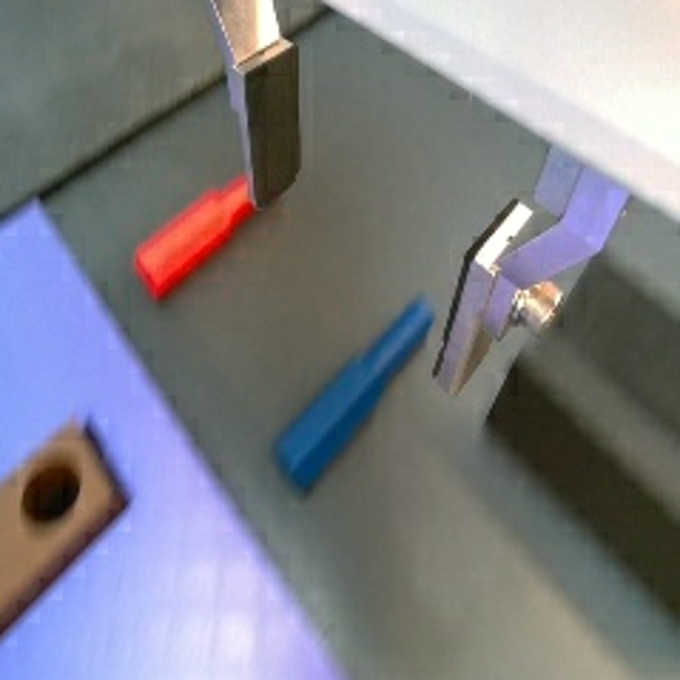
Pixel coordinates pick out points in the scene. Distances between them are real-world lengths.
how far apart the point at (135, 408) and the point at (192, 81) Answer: Looks like 23.5 cm.
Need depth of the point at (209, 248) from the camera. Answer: 26.4 cm from the camera.
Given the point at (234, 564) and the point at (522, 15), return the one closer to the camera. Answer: The point at (522, 15) is nearer the lens.
